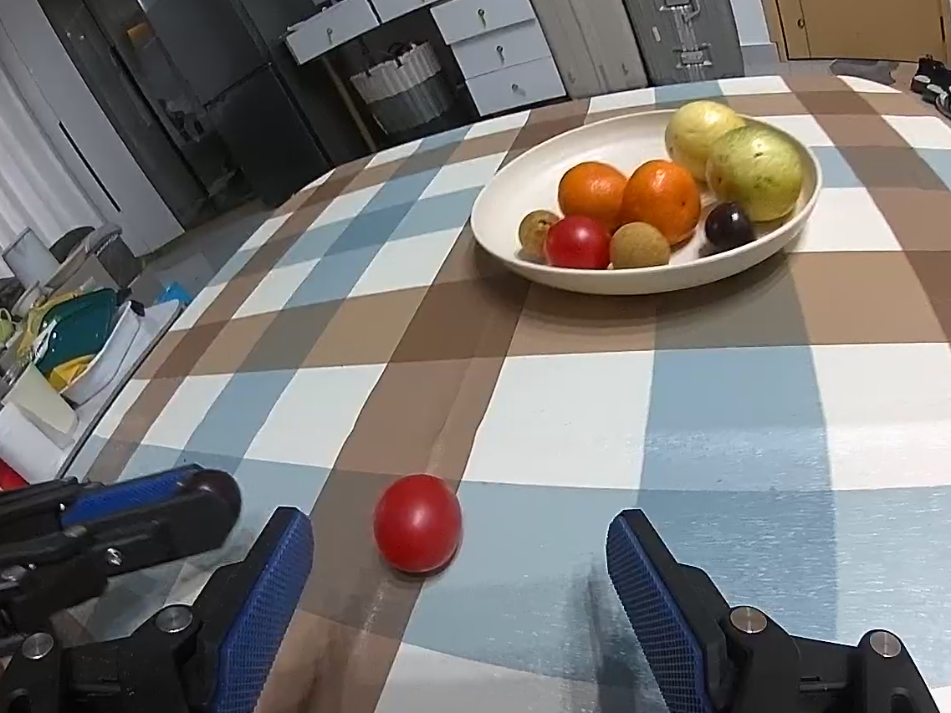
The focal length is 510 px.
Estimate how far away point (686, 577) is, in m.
0.09
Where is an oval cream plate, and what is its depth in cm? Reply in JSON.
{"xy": [603, 278], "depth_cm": 19.2}
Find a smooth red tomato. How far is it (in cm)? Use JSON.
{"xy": [418, 520], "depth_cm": 15.1}
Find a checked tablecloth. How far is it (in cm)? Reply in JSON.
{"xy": [810, 397], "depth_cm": 14.8}
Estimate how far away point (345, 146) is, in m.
2.05
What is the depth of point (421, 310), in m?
0.28
